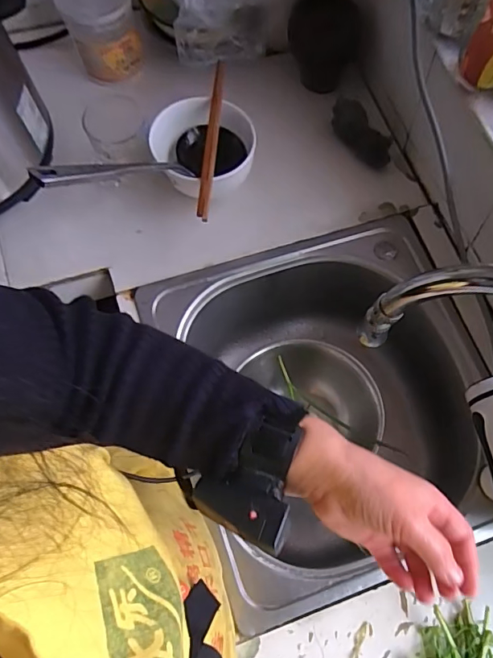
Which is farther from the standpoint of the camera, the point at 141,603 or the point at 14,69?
the point at 14,69

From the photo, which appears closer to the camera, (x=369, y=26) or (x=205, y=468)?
(x=205, y=468)

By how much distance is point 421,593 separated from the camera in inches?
12.09

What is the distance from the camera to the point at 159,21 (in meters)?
0.797

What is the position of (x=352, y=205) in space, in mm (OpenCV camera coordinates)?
(167, -171, 734)

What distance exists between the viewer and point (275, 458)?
0.297 meters

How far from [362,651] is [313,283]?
1.626ft

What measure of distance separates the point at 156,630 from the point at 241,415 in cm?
13.9

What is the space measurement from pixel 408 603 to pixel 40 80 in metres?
0.909

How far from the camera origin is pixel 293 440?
0.301 m

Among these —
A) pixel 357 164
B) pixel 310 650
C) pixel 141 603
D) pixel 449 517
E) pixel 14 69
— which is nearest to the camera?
pixel 141 603

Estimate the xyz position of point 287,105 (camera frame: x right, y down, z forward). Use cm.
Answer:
(7.3, -32.1, 79.4)

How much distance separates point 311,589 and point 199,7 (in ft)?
2.428

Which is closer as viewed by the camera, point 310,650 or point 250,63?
point 310,650

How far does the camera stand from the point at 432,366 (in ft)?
2.225

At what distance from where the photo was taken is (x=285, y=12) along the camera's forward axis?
78.3 centimetres

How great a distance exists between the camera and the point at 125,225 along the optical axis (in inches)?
30.39

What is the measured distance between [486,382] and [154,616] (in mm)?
417

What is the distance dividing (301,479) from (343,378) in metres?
0.392

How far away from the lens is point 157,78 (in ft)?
2.701

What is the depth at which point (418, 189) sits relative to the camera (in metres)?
0.719

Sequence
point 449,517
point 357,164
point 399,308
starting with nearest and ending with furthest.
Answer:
point 449,517 < point 399,308 < point 357,164

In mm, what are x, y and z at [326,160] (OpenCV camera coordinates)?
(129, -237, 757)
